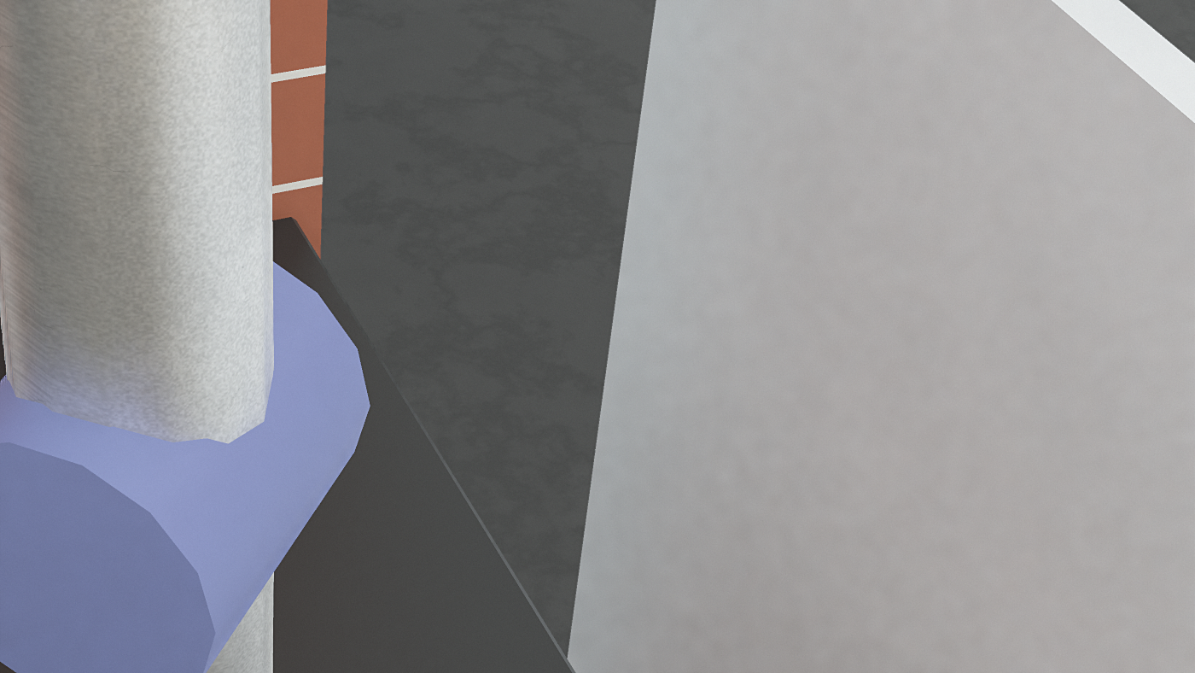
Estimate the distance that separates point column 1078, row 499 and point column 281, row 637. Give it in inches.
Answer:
9.7 inches
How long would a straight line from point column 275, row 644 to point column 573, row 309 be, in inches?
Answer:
64.6 inches
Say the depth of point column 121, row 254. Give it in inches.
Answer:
15.2 inches
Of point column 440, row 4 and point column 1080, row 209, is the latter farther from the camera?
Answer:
nope
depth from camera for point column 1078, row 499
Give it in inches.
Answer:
26.5 inches
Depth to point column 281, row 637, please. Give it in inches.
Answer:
25.7 inches
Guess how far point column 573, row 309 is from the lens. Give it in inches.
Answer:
90.0 inches
